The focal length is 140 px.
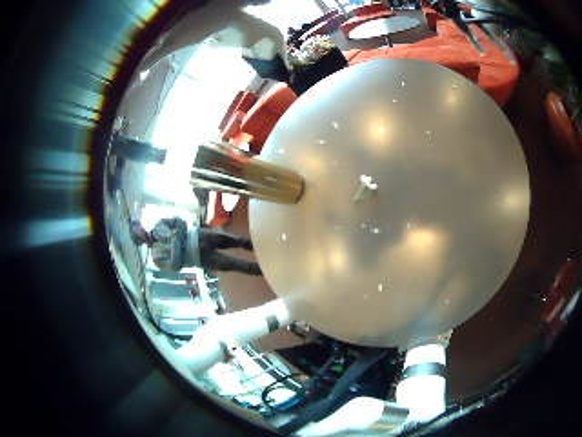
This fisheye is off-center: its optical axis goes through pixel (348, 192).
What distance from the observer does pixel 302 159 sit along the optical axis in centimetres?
40.2

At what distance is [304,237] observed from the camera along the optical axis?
0.34 meters

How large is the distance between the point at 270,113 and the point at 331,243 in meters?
1.55

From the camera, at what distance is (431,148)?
0.805ft

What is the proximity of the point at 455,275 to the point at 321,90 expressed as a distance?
0.69 m

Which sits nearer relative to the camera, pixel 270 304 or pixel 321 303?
pixel 321 303

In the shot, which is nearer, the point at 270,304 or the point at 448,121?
the point at 448,121

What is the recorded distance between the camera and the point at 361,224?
282 mm

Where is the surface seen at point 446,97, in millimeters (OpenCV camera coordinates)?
(236, -231, 242)

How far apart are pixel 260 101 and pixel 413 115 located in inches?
62.55

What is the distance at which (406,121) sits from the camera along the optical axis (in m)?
0.28

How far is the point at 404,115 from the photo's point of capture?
28.3 cm

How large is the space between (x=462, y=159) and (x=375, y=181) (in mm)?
186

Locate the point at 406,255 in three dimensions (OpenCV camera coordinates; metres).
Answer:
(0.107, 0.119, 0.231)

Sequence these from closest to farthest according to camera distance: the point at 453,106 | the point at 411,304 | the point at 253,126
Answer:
the point at 411,304 < the point at 453,106 < the point at 253,126

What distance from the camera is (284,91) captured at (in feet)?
3.21

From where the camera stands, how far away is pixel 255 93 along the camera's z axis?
124.66 inches

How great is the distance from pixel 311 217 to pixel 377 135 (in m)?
0.26

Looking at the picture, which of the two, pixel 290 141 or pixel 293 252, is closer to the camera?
pixel 293 252

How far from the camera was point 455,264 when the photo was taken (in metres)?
0.19

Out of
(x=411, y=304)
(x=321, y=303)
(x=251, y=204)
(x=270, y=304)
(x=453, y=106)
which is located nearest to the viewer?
(x=411, y=304)

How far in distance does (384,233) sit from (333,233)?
11.7 cm

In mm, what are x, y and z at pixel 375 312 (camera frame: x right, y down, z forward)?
(55, 254, 227)
